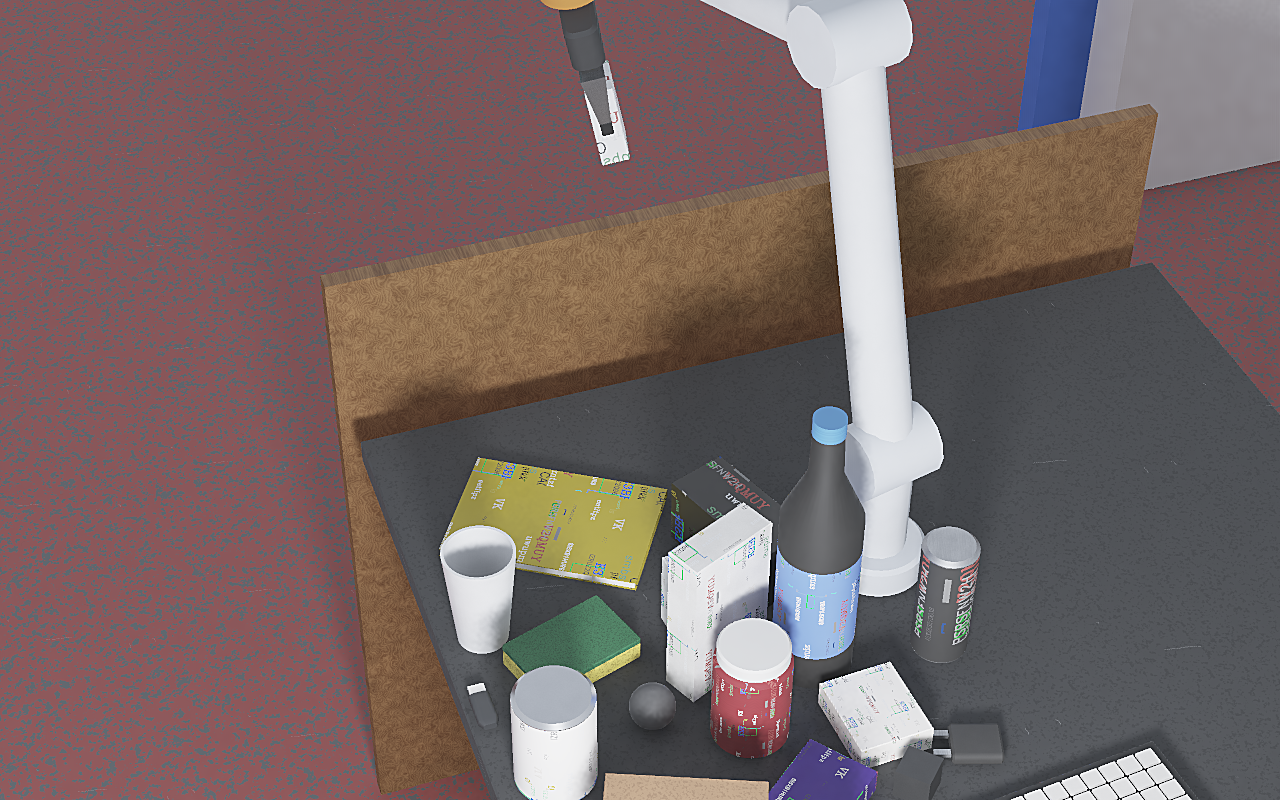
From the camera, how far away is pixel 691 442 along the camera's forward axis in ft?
7.70

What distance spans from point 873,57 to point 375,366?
2.322ft

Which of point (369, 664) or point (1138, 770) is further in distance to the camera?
point (369, 664)

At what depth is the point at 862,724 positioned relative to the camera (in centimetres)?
202.9

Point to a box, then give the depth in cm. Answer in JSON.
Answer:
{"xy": [714, 593], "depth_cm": 201.0}

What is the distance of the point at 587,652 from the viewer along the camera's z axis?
209.5 cm

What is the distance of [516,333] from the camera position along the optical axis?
240.1cm

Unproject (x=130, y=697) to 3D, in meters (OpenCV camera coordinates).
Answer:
(-0.655, 0.382, 2.924)

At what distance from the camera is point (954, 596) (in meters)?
2.06

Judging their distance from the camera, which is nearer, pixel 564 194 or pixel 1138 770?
pixel 1138 770

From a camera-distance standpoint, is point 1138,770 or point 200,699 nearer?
point 1138,770

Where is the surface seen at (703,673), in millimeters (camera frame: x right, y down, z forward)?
(58, 249, 2069)

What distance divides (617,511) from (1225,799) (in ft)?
2.11

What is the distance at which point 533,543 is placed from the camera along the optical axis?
2223mm

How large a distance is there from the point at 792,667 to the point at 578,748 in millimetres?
201

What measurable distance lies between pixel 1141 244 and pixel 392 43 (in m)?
1.38

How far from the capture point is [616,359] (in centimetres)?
247.4

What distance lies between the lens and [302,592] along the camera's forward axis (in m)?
3.06
